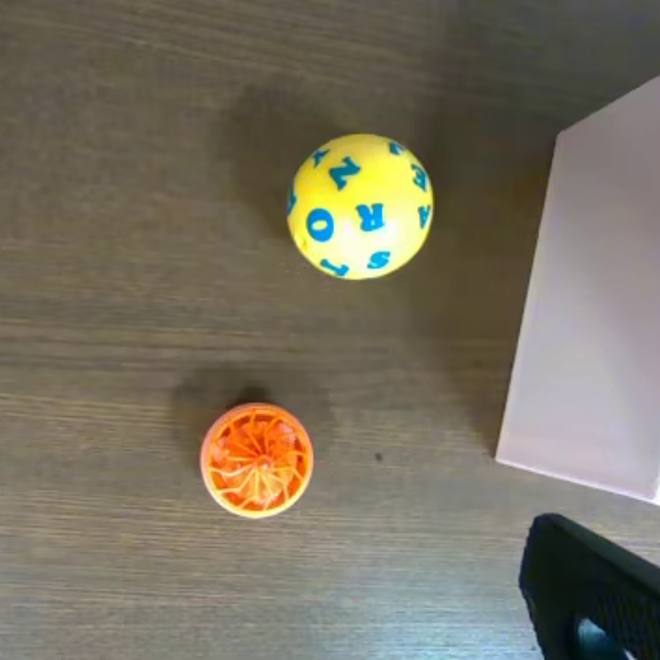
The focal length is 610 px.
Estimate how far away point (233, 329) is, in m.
0.304
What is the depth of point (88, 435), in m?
0.291
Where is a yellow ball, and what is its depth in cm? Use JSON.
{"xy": [358, 206], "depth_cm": 25.2}
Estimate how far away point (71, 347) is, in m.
0.292
